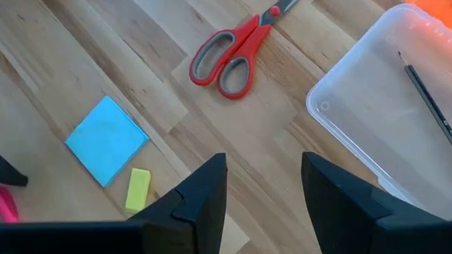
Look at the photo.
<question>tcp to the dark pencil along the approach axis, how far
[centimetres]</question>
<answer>about 16.2 cm</answer>
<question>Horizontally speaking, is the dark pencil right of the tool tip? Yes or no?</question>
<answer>yes</answer>
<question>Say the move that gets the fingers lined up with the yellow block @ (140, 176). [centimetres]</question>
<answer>left 12.4 cm / down 11.4 cm</answer>
